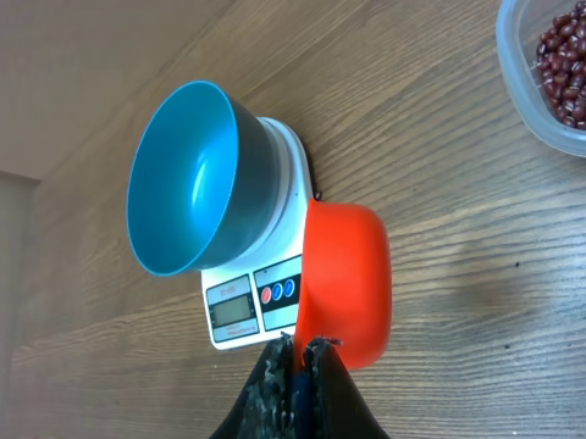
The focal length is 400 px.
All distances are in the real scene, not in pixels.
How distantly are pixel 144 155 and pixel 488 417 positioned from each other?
0.36 metres

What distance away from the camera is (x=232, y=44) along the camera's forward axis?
509 mm

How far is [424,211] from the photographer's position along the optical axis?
0.958 ft

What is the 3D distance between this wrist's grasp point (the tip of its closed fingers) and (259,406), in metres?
0.03

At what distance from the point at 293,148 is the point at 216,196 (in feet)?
0.31

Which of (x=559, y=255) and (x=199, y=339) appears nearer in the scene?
(x=559, y=255)

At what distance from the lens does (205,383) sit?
0.43 metres

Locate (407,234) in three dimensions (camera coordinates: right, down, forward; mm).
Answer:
(87, 12, 298)

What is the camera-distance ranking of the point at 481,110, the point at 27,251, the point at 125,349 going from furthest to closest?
the point at 27,251
the point at 125,349
the point at 481,110

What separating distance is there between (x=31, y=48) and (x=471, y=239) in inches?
25.34

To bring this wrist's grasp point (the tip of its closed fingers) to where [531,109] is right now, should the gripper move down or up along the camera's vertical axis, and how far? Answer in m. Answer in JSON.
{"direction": "up", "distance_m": 0.088}

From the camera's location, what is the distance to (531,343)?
0.755 ft

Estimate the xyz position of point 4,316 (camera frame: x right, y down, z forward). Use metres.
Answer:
(-0.631, 0.213, 0.894)

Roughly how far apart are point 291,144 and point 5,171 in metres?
0.84

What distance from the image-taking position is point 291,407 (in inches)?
2.58

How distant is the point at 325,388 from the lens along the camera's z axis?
68 mm

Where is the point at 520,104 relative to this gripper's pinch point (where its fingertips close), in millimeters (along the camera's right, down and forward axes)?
(109, -92, 96)

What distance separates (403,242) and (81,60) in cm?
57.3

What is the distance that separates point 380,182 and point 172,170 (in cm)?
21.5

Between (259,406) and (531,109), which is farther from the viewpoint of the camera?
(531,109)

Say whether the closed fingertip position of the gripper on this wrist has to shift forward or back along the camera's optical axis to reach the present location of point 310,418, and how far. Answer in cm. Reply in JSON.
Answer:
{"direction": "back", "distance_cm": 2.8}

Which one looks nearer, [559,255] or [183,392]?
[559,255]

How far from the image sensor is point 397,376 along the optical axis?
28.4 centimetres

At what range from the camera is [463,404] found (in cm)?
25.1

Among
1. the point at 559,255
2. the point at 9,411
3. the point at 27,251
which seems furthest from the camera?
the point at 27,251

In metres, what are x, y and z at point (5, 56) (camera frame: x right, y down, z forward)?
(-0.418, -0.237, 0.592)

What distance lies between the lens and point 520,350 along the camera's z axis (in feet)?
0.77
